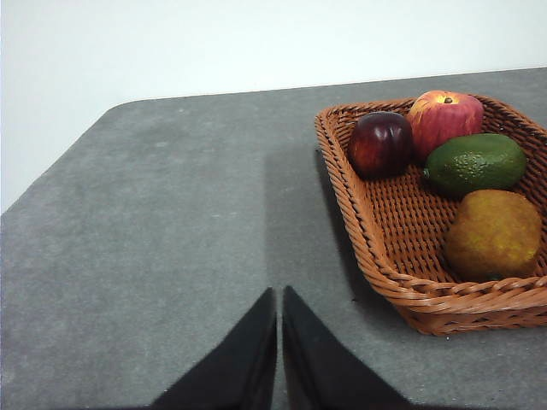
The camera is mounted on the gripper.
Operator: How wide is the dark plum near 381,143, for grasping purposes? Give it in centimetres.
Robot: 6.0
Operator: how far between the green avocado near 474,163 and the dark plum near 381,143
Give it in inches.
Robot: 3.1
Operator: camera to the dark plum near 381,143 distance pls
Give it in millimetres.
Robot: 354
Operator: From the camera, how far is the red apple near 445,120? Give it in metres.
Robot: 0.357
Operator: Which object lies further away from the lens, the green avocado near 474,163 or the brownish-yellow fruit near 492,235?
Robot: green avocado
